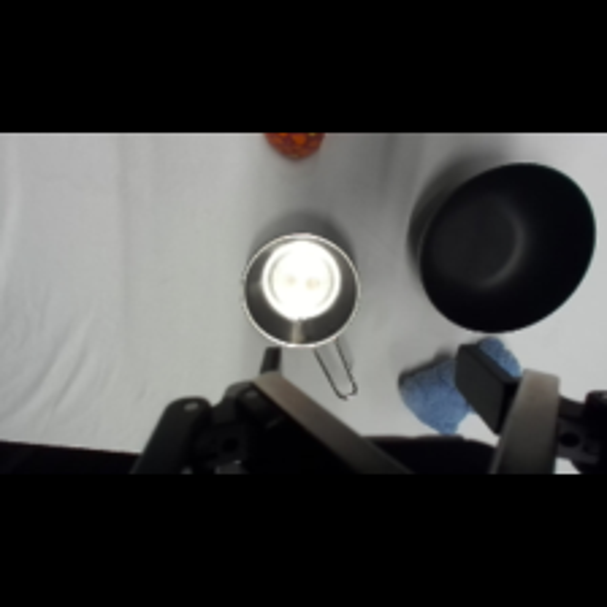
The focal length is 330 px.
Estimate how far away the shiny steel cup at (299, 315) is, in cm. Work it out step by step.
Actual size ≈ 12.3 cm
Edges: (247, 315), (353, 315)
Apparent size = 353 − 247 = 106 px
Depth = focal length × actual size / apparent size = 330 × 12.3 / 106 = 38.3 cm
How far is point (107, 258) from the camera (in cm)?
40.1
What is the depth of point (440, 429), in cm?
41.8
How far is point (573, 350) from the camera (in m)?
0.43
